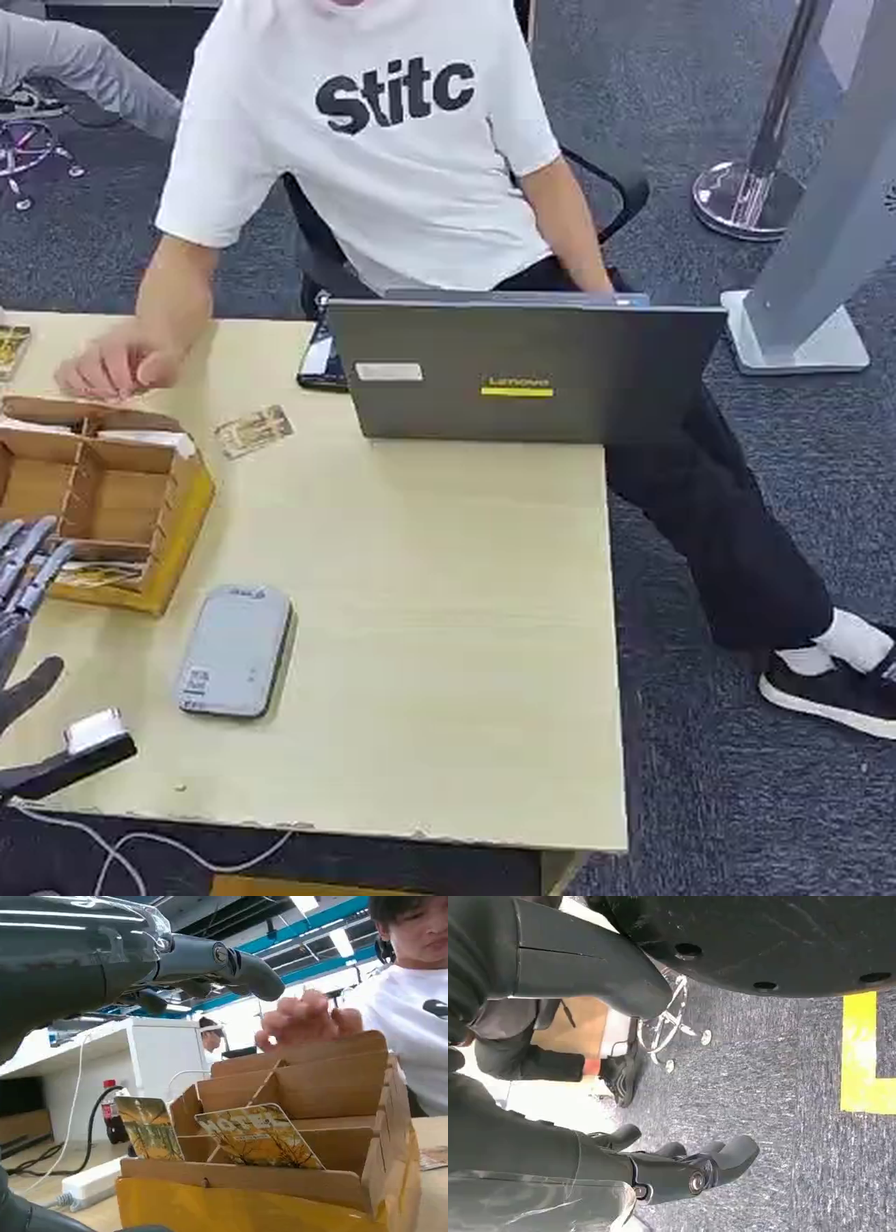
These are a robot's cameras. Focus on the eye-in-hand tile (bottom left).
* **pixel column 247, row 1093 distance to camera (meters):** 0.33
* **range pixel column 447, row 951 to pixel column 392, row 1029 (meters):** 0.20
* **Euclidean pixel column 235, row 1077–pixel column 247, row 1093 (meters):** 0.02
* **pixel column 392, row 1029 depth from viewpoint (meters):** 0.68
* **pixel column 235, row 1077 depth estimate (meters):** 0.33
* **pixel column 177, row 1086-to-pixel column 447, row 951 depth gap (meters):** 0.09
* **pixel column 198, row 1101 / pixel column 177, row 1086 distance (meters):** 0.25
